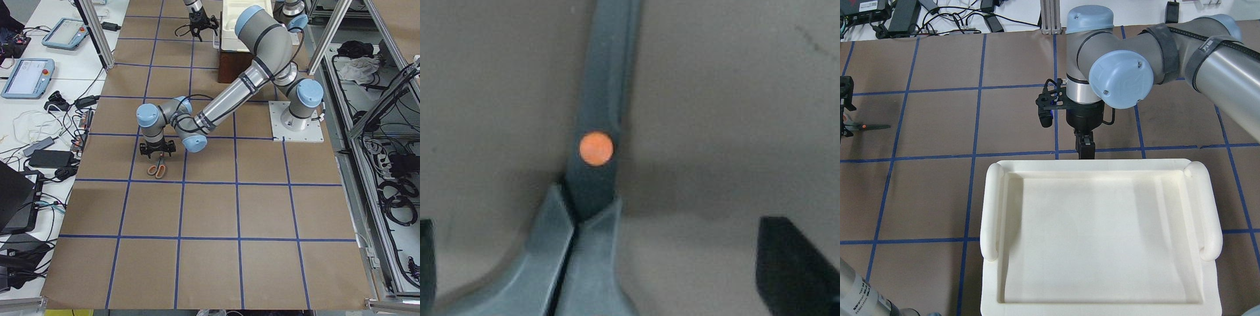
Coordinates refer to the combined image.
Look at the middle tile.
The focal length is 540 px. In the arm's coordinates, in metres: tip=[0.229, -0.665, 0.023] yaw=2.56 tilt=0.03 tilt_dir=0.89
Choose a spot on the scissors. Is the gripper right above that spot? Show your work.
Scissors: at (595, 202)
Where the gripper would land: (595, 220)
Gap right in the image ~ 0.000 m
Gap up in the image ~ 0.005 m
Image right, in the arm's axes = (cos(yaw), sin(yaw)) = (cos(2.56), sin(2.56)) = (-0.836, 0.549)
Image up, in the arm's axes = (-sin(yaw), cos(yaw)) = (-0.549, -0.836)
Move = gap right * image right + gap up * image up = 0.000 * (-0.836, 0.549) + 0.005 * (-0.549, -0.836) = (-0.003, -0.004) m
Goal = tip + move = (0.229, -0.665) + (-0.003, -0.004) = (0.226, -0.669) m
Distance to move = sqrt((-0.003)**2 + (-0.004)**2) = 0.005 m
Lined up (within 0.02 m)? 0.005 < 0.02, so yes
